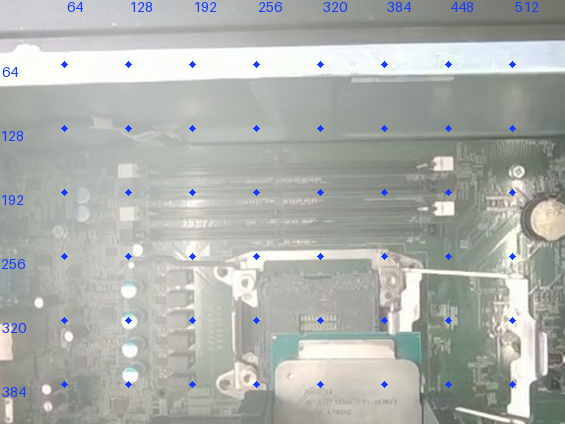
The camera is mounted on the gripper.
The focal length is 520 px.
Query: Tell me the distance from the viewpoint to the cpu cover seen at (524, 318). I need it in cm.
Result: 20.1
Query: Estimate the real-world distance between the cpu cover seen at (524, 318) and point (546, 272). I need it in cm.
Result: 5.7
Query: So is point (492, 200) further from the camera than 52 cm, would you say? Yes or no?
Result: no
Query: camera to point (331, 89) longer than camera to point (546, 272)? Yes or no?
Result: no
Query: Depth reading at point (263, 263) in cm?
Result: 25.5
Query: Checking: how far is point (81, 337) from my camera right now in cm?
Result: 26.2
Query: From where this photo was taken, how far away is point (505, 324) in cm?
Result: 24.7
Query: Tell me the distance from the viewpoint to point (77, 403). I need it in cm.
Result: 25.8
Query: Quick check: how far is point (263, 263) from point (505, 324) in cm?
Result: 12.3
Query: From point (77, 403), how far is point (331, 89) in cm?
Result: 20.1
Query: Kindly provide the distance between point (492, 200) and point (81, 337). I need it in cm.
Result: 21.5
